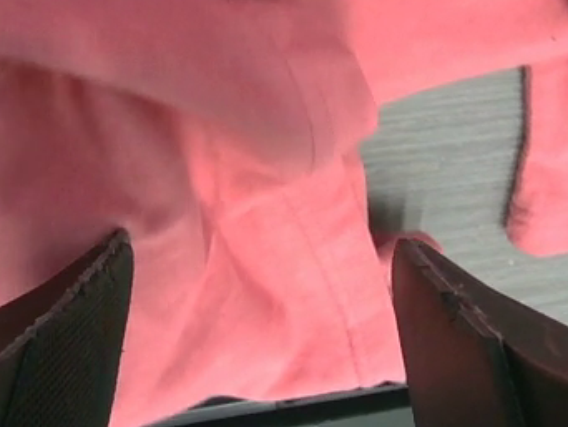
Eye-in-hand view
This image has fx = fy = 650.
[request] Depth check: is point (x=487, y=60) in front of point (x=223, y=73) from the camera's point of view?
[reply] No.
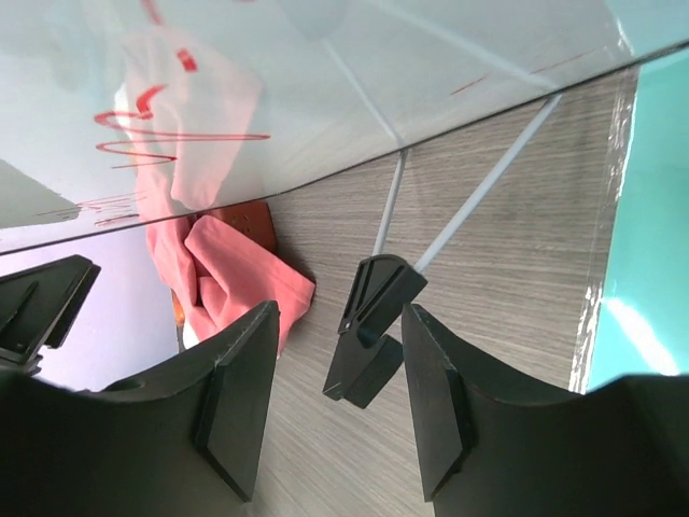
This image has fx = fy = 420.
[request] Depth check: is point (x=409, y=429) in front of point (x=487, y=481) from the camera's point of view?
[reply] No.
